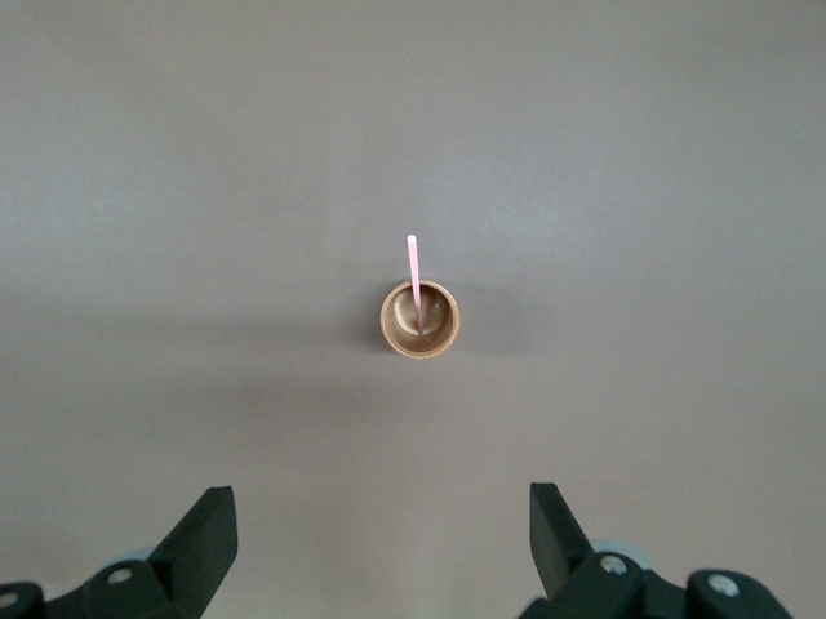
**Are my fingertips within 70 centimetres of the cup @ x=431, y=342?**
Yes

